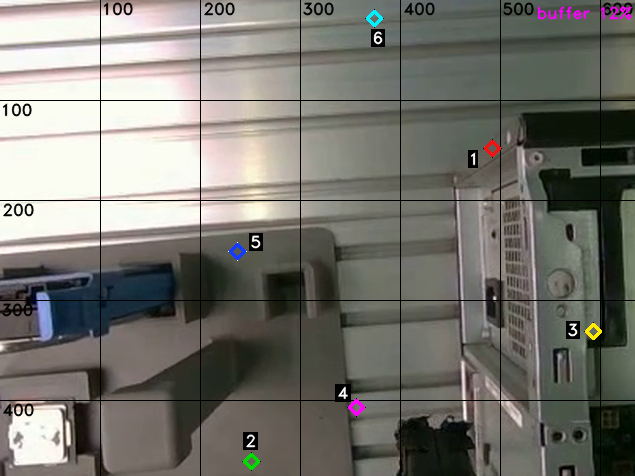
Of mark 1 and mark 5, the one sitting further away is mark 5.
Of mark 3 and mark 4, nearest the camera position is mark 3.
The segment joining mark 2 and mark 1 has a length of 23.4 cm.
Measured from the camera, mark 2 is 37.1 cm away.
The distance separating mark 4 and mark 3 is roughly 19.9 cm.
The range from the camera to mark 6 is 37.2 cm.
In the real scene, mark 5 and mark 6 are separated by 16.2 cm, point to point.
